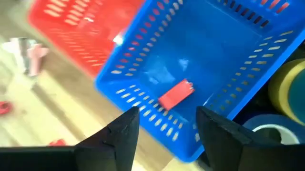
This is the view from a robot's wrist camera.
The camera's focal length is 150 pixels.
- estimated width of the small red stapler near (176, 94): 16 millimetres
- real length of the small red stapler near (176, 94): 40 millimetres
- the blue tape roll near (269, 130) camera range: 143 millimetres
